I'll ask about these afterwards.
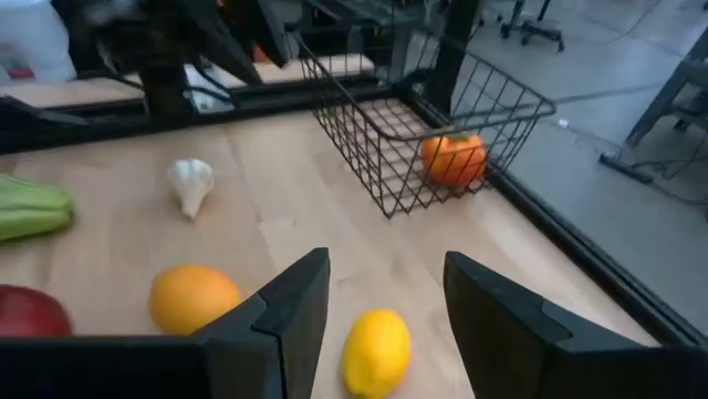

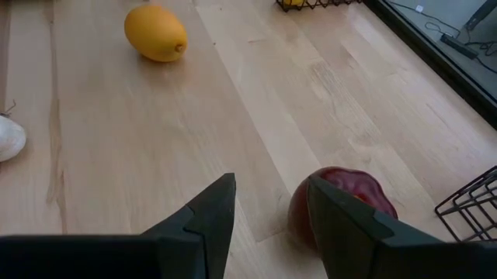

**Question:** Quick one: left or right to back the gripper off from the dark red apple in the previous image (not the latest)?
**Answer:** Right.

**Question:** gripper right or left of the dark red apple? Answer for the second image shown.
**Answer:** Left.

